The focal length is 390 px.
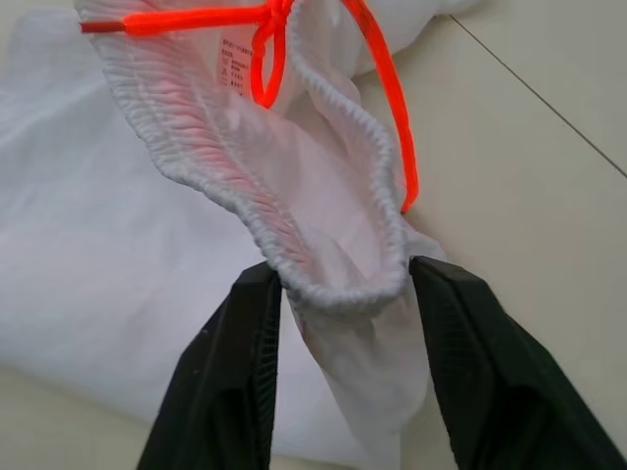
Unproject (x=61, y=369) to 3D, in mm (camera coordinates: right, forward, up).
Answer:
(-97, 150, -53)

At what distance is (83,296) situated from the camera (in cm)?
16.2

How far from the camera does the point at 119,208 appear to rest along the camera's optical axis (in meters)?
0.183

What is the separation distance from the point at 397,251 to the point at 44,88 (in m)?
0.236

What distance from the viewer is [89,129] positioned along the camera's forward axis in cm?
20.5

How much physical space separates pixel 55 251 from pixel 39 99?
0.103 m

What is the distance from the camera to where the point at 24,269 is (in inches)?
6.66

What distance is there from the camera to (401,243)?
89 millimetres

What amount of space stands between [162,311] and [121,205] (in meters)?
0.061

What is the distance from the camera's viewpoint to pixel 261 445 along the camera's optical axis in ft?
0.222

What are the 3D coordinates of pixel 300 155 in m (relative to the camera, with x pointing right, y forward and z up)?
(-0.003, 0.125, 0.026)

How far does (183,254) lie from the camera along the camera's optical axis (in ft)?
0.570

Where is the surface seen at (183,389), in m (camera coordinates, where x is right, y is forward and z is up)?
(-0.020, 0.061, -0.025)

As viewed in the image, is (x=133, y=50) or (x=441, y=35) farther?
(x=441, y=35)

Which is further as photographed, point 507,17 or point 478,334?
point 507,17

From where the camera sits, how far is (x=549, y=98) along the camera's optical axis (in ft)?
0.715

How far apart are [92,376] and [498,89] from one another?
9.78 inches

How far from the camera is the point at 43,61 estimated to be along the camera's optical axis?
0.233 meters

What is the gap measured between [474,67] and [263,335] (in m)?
0.227

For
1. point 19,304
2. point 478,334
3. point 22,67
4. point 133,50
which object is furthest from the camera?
point 22,67

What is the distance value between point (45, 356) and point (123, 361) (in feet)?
0.109

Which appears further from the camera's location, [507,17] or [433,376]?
[507,17]

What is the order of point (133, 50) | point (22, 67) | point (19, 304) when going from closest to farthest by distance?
1. point (133, 50)
2. point (19, 304)
3. point (22, 67)
